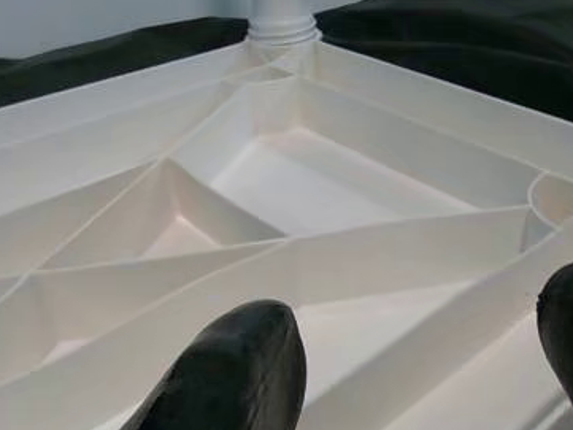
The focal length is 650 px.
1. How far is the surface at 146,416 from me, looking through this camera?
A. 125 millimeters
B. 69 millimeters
B. 69 millimeters
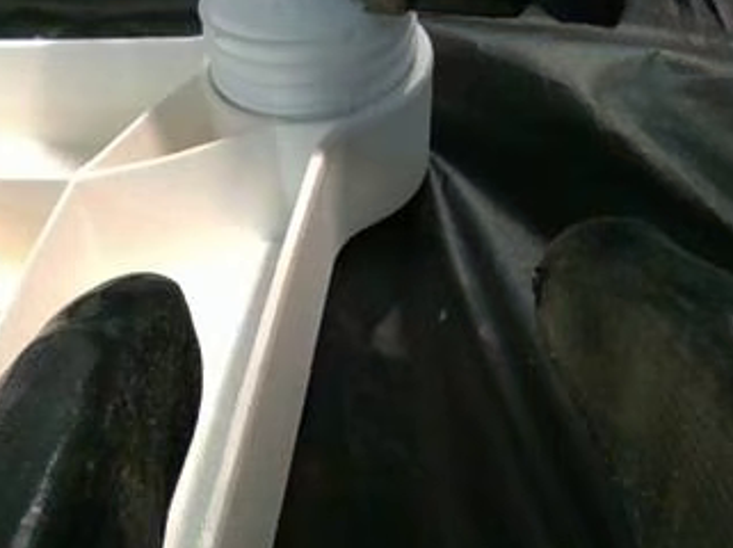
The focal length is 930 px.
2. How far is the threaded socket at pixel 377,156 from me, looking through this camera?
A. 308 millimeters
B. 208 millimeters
B. 208 millimeters
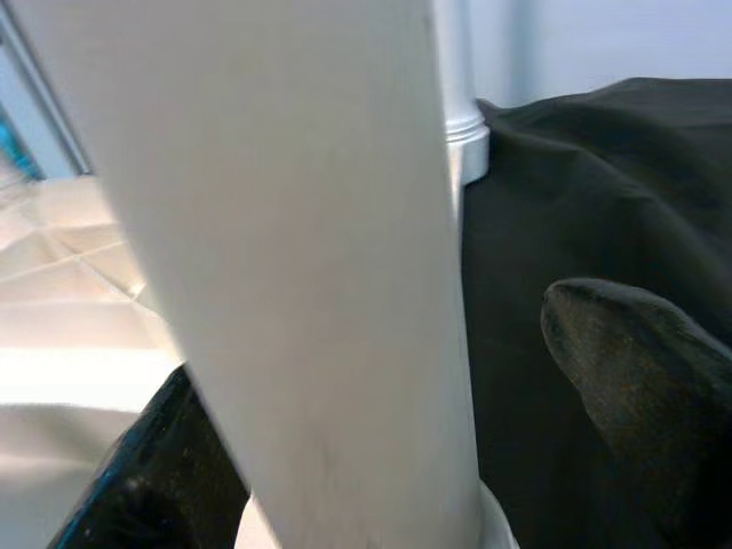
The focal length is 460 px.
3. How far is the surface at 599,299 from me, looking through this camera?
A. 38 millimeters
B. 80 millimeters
B. 80 millimeters
